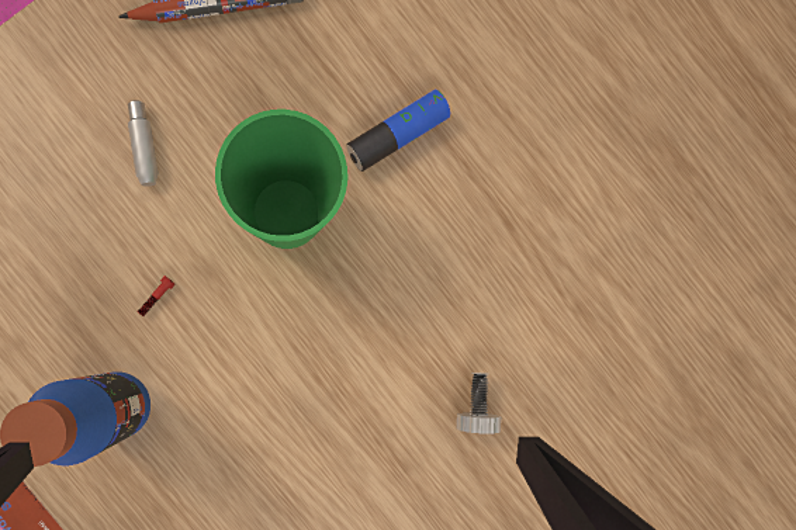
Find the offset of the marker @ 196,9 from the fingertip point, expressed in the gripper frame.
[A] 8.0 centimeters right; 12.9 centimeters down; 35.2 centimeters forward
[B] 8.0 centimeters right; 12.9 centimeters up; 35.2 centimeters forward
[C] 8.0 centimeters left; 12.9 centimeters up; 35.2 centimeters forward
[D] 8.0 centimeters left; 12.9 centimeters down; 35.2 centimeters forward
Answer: [C] 8.0 centimeters left; 12.9 centimeters up; 35.2 centimeters forward
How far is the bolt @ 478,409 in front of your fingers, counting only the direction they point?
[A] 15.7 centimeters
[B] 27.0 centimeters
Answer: [B] 27.0 centimeters
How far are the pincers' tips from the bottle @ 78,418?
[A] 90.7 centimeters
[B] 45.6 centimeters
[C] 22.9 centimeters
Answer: [C] 22.9 centimeters
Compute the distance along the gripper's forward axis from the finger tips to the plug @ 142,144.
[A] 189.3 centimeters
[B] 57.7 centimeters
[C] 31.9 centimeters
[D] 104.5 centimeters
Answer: [C] 31.9 centimeters
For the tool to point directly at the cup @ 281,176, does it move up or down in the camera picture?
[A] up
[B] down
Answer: [A] up
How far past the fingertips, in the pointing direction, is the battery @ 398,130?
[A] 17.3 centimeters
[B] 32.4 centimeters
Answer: [B] 32.4 centimeters
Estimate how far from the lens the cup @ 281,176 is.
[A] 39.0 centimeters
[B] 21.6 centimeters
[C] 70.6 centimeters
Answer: [A] 39.0 centimeters
